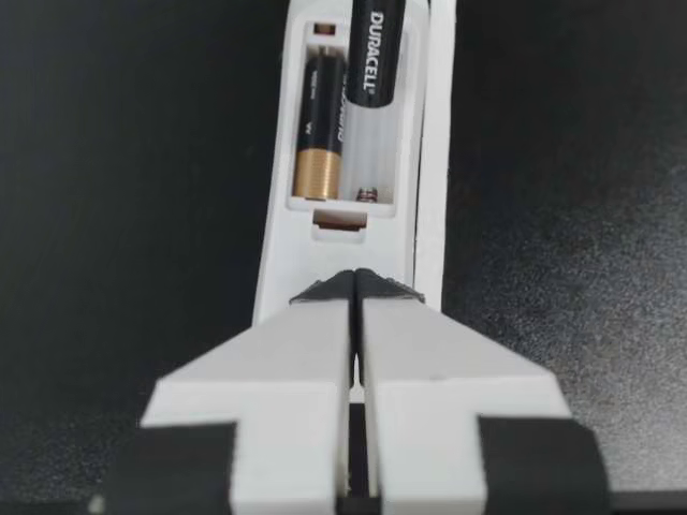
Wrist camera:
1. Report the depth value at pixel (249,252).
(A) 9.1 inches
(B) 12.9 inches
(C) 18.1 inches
(A) 9.1 inches
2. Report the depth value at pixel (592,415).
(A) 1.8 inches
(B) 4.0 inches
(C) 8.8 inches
(C) 8.8 inches
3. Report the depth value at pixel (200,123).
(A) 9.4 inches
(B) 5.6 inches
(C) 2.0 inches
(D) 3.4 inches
(A) 9.4 inches
